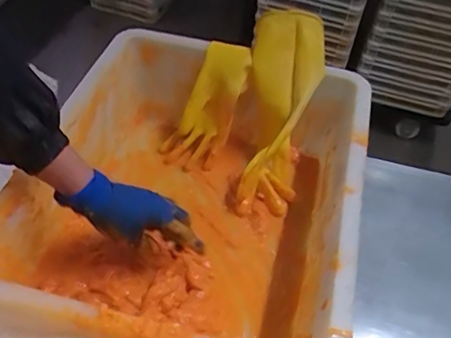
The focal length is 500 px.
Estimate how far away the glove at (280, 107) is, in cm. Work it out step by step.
Edge pixels: (296, 9), (274, 214)
Actual span ≈ 30.3 cm
Apparent span = √((296 − 274)² + (214 − 9)²) = 206 px
Distance = focal length × actual span / apparent span = 500 × 30.3 / 206 = 73.5 cm
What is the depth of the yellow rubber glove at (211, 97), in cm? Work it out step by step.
Edge pixels: (239, 46), (183, 165)
Actual span ≈ 20.5 cm
Apparent span = √((239 − 183)² + (165 − 46)²) = 132 px
Distance = focal length × actual span / apparent span = 500 × 20.5 / 132 = 77.7 cm
